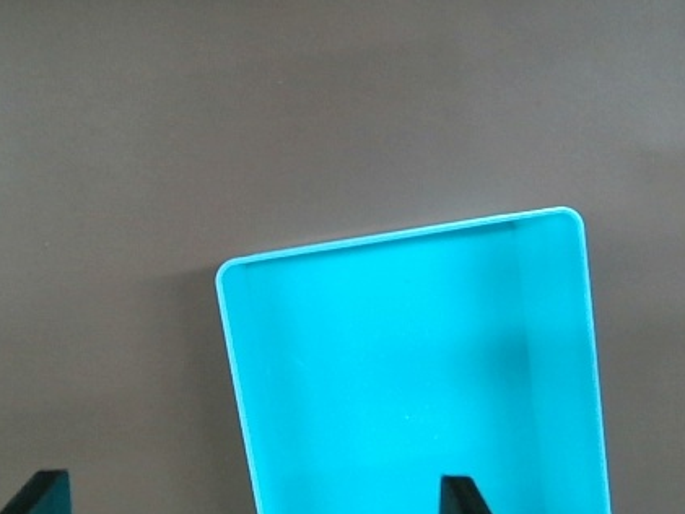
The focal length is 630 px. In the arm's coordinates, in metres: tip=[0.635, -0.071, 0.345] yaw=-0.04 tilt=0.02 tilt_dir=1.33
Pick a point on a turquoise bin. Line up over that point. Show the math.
Turquoise bin: pixel (404, 358)
Spot straight below the gripper: (282, 294)
Gap right in the image ≈ 0.098 m
Gap up in the image ≈ -0.054 m
Image right, in the arm's axes = (cos(yaw), sin(yaw)) = (cos(-0.04), sin(-0.04)) = (0.999, -0.040)
Image up, in the arm's axes = (-sin(yaw), cos(yaw)) = (0.040, 0.999)
Move = gap right * image right + gap up * image up = 0.098 * (0.999, -0.040) + (-0.054) * (0.040, 0.999) = (0.096, -0.058) m
Goal = tip + move = (0.635, -0.071) + (0.096, -0.058) = (0.731, -0.129) m
Length of the move = sqrt(0.096^2 + (-0.058)^2) = 0.112 m
Lined up before the move (within 0.02 m)? 0.112 >= 0.02, so no
